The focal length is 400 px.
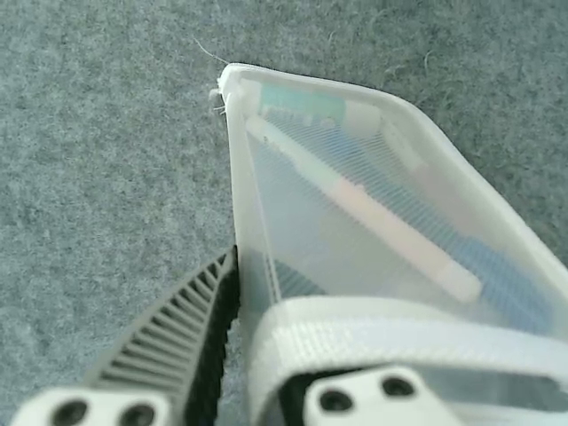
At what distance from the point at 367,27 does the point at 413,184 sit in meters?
0.11

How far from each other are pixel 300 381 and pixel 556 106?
12.17 inches

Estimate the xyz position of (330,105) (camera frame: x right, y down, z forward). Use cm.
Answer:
(3.0, -7.0, 25.3)

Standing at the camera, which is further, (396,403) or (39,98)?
(39,98)

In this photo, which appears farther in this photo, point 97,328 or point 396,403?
point 97,328

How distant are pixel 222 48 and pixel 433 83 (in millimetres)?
145

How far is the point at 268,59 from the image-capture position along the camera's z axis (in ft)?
0.86

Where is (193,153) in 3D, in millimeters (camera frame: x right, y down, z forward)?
(-59, -40, 259)

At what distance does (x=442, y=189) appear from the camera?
0.842ft

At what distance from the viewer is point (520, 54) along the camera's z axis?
288mm

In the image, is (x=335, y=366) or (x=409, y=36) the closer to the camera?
(x=335, y=366)

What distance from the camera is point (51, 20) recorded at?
245 mm

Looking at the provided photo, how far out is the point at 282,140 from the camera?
0.24 metres

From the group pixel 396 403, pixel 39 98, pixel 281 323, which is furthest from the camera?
pixel 39 98

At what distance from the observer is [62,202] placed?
0.25m

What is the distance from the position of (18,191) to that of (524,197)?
13.26 inches

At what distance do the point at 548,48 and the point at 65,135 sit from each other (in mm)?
338

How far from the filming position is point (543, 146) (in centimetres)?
28.9

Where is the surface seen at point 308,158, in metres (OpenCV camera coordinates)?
(0.015, -0.033, 0.233)

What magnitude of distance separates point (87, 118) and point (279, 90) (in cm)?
12.1

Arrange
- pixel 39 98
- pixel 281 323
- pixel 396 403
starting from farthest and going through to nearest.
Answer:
pixel 39 98 > pixel 281 323 > pixel 396 403

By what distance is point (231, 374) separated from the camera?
269mm

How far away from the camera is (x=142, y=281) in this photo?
25.9cm
